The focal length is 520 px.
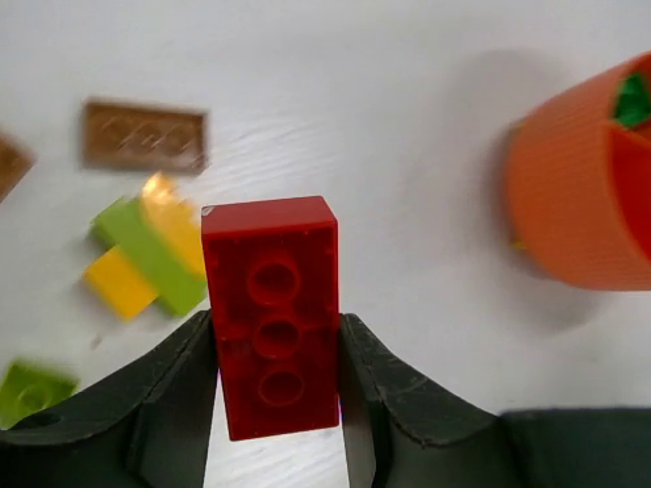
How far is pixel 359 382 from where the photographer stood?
0.302 feet

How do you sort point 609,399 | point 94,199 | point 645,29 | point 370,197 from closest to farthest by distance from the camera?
point 94,199 < point 370,197 < point 609,399 < point 645,29

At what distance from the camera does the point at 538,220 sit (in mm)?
344

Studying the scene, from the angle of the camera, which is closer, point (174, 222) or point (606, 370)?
point (174, 222)

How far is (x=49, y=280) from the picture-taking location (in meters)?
0.25

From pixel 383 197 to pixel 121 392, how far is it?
0.896ft

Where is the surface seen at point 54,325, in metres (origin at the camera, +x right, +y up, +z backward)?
(-0.136, -0.041, -0.248)

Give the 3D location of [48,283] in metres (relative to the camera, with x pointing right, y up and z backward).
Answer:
(-0.140, -0.020, -0.250)

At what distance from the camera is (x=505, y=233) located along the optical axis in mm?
385

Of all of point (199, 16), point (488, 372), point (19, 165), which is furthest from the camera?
point (488, 372)

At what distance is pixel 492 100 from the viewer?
0.39 m

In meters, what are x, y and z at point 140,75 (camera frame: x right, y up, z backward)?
(-0.103, 0.093, -0.282)

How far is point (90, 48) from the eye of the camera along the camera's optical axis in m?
0.27

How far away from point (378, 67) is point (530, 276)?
0.19 meters

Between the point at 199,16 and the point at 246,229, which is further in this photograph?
the point at 199,16

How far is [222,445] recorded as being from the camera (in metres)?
0.28

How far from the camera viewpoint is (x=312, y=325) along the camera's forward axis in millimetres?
126

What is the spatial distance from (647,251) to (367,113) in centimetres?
19.5

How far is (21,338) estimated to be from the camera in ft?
0.79

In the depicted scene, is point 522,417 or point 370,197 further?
point 370,197

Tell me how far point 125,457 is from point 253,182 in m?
0.25

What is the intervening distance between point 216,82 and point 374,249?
0.14 m
